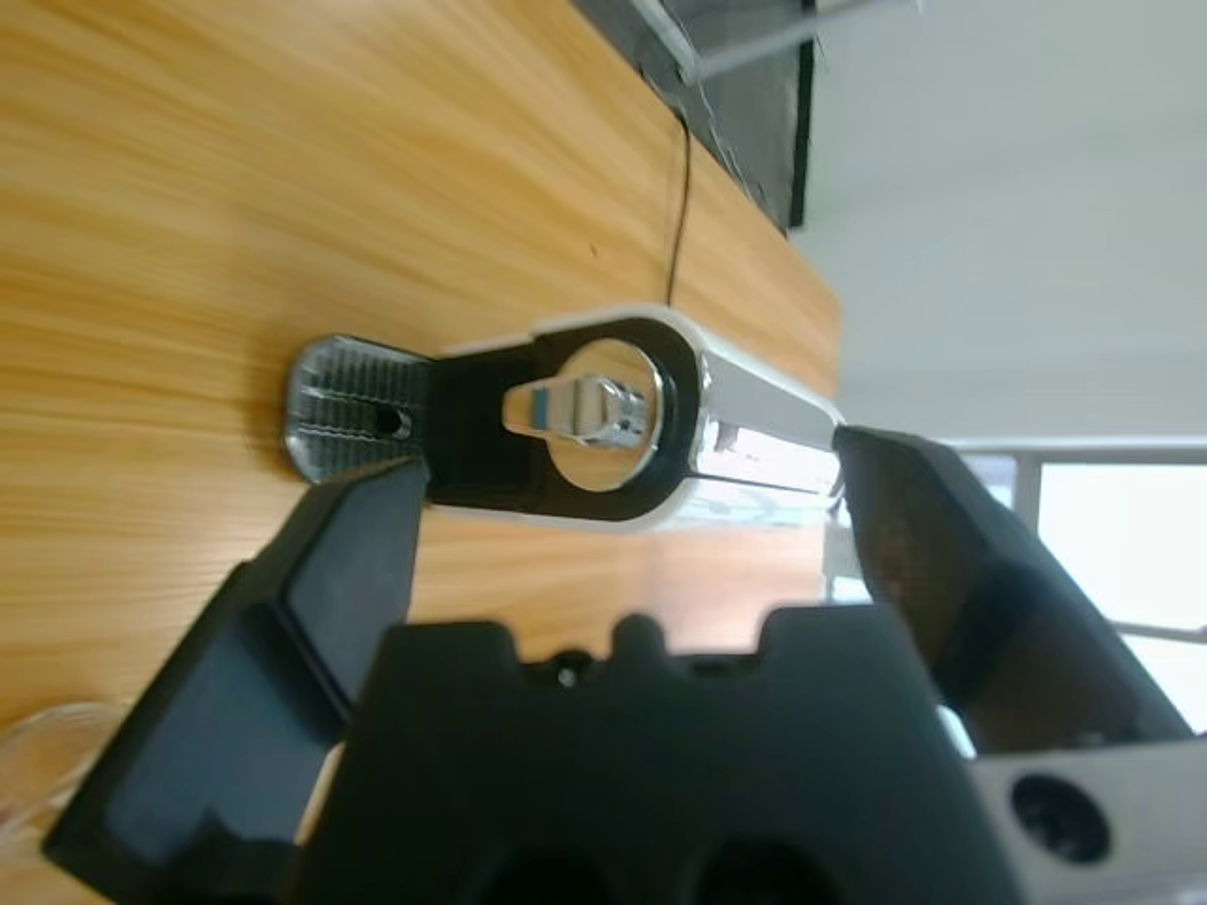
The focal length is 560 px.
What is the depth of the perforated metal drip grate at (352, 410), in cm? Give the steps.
Real size ≈ 7.0 cm
Edge pixels: (287, 405), (421, 417)
Apparent size = √((421 - 287)² + (417 - 405)²) = 135 px
Distance from the camera = focal length × real size / apparent size = 560 × 7.0 / 135 = 29.0 cm
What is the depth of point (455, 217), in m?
0.373
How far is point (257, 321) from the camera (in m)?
0.282
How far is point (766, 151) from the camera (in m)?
2.395
